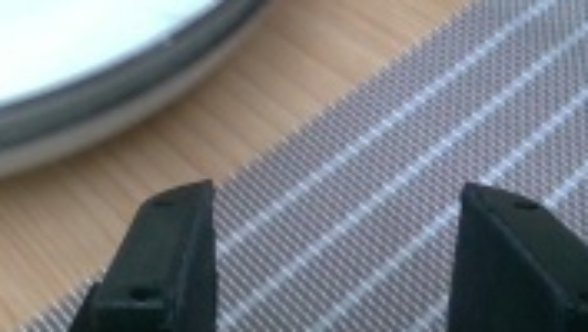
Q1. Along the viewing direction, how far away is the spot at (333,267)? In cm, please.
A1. Approx. 14 cm

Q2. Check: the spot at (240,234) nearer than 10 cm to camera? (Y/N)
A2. N

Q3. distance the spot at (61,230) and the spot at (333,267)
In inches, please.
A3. Approx. 2 in

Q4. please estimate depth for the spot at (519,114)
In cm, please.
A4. Approx. 17 cm

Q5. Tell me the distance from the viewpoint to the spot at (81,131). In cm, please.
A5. Approx. 13 cm

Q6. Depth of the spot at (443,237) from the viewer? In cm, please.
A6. Approx. 15 cm

